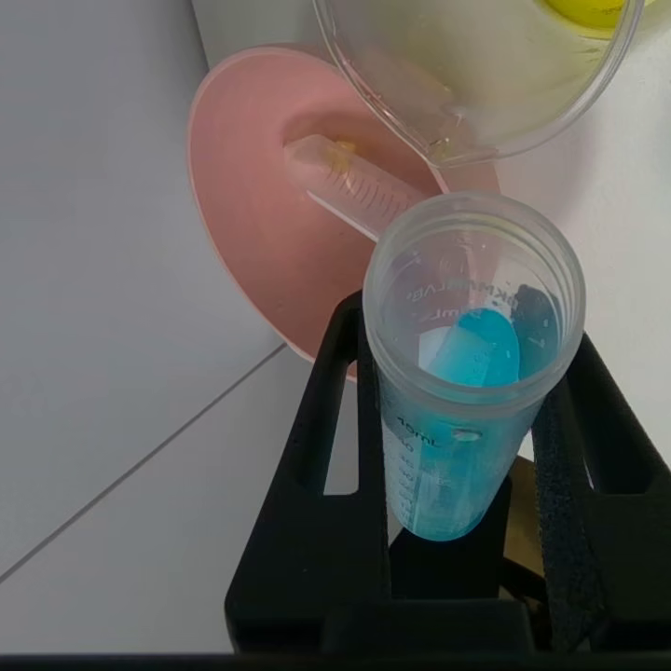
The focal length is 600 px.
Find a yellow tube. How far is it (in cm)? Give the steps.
Position in the image: (360, 187)
Edges: (329, 210), (365, 159)
Apparent size = √((365 - 329)² + (210 - 159)²) = 62 px
True size ≈ 2.8 cm
Depth = focal length × true size / apparent size = 600 × 2.8 / 62 = 27.1 cm
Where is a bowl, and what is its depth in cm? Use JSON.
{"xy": [248, 205], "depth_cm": 29.7}
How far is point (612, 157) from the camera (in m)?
0.24
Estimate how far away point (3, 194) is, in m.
0.27
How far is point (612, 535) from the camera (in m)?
0.07
